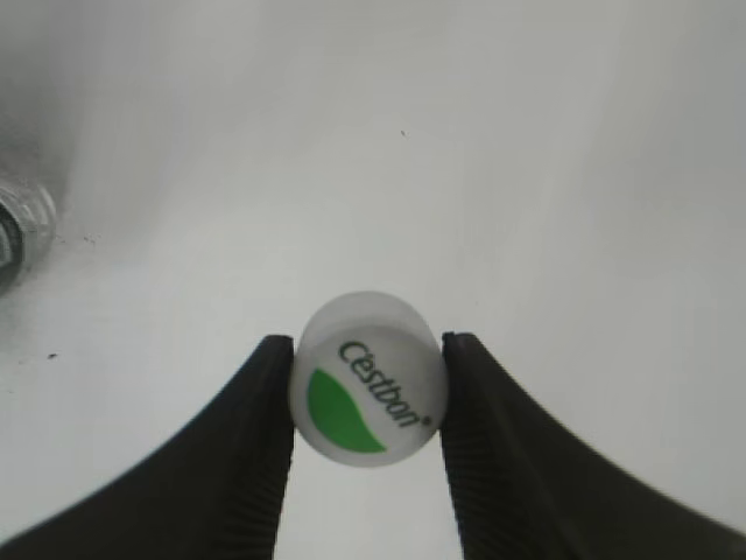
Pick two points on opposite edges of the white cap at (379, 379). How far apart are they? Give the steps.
Real size ≈ 2.8 cm
Edges: (291, 379), (447, 379)
Size in pixels = 447 − 291 = 156 px
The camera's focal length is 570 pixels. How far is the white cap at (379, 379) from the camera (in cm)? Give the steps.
Depth = focal length × real size / size in pixels = 570 × 2.8 / 156 = 10.2 cm
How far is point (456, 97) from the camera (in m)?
0.253
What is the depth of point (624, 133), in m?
0.263
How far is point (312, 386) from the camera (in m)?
0.101
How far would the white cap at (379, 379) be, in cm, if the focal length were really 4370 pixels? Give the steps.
Depth = focal length × real size / size in pixels = 4370 × 2.8 / 156 = 78.4 cm
